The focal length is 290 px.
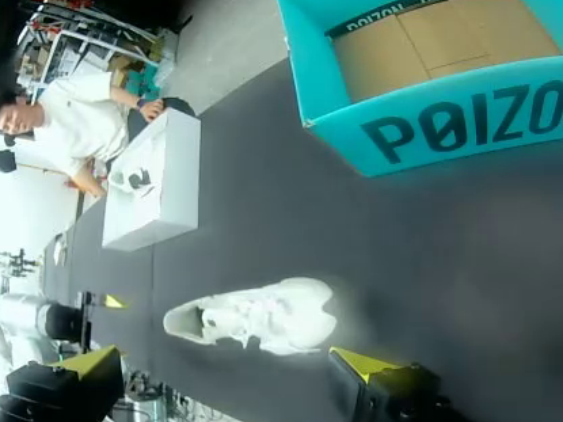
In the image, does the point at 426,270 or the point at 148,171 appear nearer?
the point at 426,270

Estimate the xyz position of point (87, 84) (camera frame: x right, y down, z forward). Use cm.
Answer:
(-87.8, -64.9, 104.9)

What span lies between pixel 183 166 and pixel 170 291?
0.990ft

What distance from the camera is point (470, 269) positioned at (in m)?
0.283

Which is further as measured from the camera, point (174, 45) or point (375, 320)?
point (174, 45)

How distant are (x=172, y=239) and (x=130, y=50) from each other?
10.510 feet

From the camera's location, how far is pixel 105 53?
2.596 m

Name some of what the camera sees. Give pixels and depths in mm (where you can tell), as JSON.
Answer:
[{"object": "shoebox", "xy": [461, 49]}, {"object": "white box", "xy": [149, 185], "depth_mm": 747}]

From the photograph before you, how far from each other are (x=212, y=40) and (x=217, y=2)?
714mm

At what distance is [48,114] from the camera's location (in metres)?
1.019

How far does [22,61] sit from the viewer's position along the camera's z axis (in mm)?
2174

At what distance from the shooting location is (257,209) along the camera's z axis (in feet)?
1.681

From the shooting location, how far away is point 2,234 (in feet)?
9.606

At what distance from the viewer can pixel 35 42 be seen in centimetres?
203.6

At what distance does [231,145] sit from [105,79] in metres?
0.990

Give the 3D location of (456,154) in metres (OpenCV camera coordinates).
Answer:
(0.219, -0.076, 0.304)

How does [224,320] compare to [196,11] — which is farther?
[196,11]

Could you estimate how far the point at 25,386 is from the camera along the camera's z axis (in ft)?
0.157
